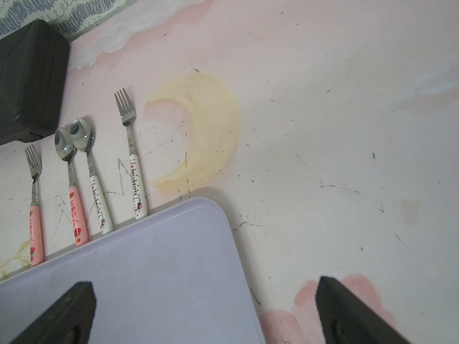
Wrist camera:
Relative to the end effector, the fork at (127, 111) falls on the left.
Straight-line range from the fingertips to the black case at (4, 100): 43 cm.
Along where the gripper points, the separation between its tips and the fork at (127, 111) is 28 cm.
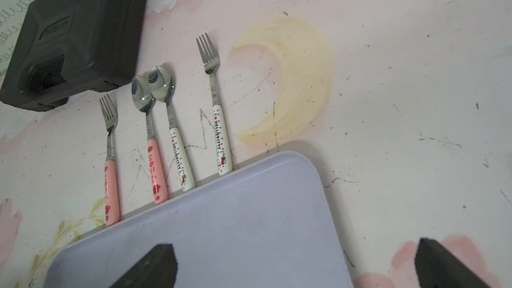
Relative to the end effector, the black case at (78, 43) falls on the left.
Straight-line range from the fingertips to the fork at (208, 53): 32 cm.
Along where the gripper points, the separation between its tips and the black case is 30 cm.
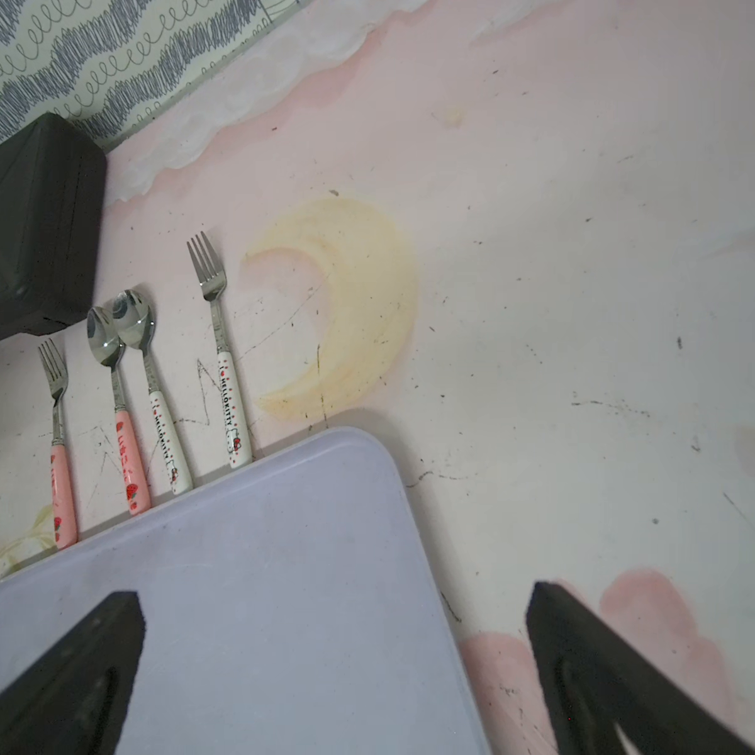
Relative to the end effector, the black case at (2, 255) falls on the left.
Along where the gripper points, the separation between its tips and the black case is 30 cm.
